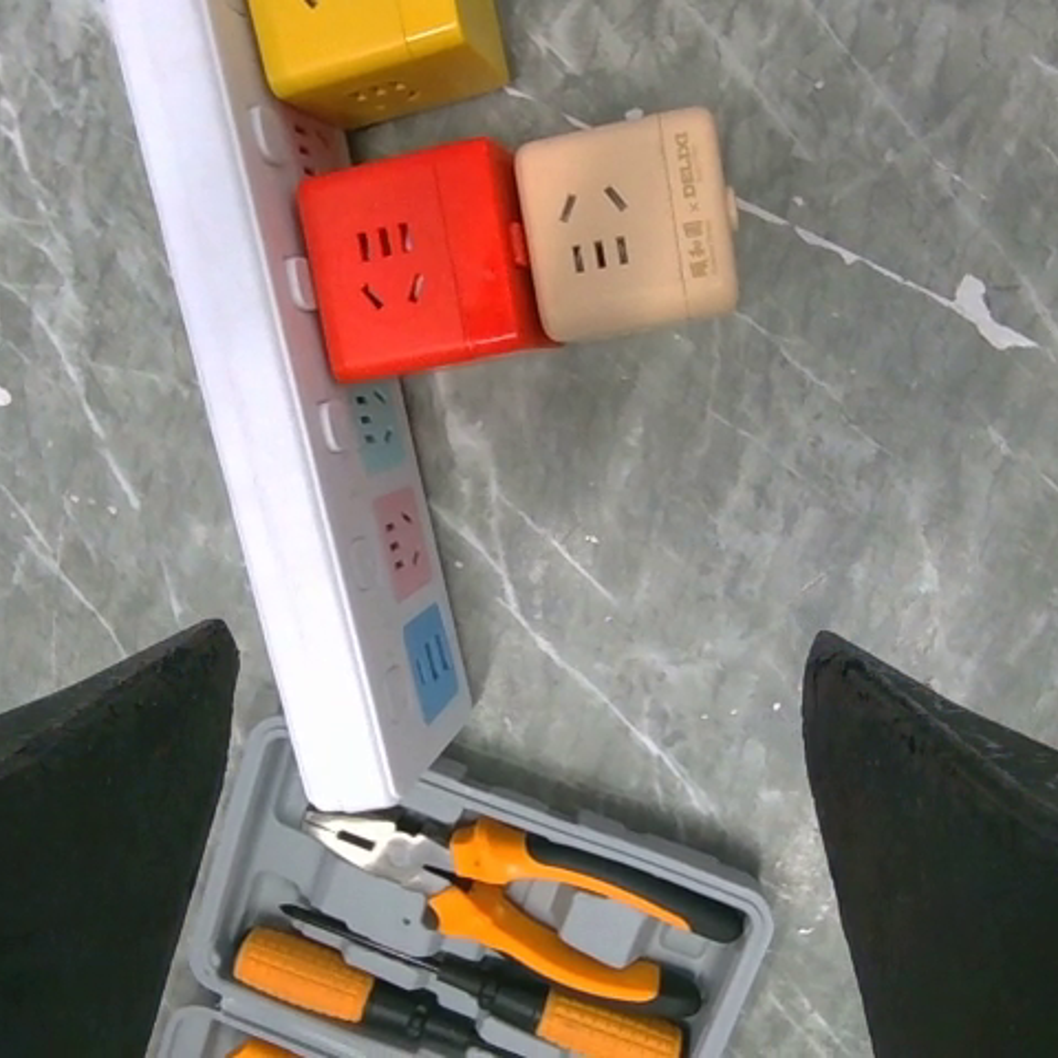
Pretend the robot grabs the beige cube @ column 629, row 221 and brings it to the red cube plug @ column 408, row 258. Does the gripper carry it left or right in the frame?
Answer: left
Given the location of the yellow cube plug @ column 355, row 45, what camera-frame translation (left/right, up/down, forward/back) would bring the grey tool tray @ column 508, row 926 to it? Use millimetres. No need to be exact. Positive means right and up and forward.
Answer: [-37, +277, -89]
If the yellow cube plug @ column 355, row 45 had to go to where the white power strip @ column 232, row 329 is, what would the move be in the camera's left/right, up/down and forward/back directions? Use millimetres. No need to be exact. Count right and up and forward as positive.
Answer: [-35, -76, +6]
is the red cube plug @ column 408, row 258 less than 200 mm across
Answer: Yep.
